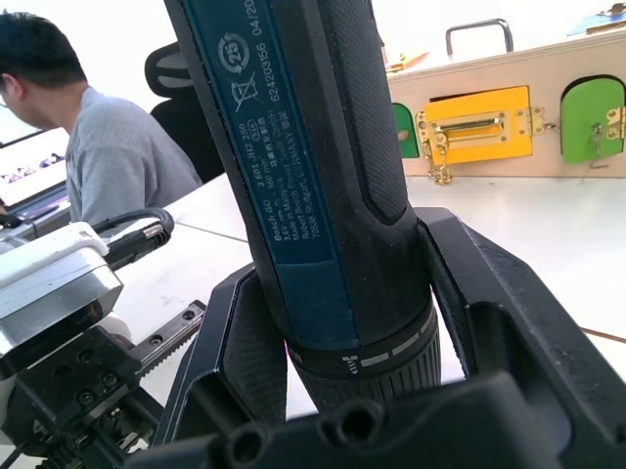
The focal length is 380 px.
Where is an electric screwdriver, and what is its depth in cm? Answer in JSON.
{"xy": [290, 70], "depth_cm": 5.8}
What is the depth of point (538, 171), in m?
0.376
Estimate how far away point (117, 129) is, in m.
0.823
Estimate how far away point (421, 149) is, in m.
0.422
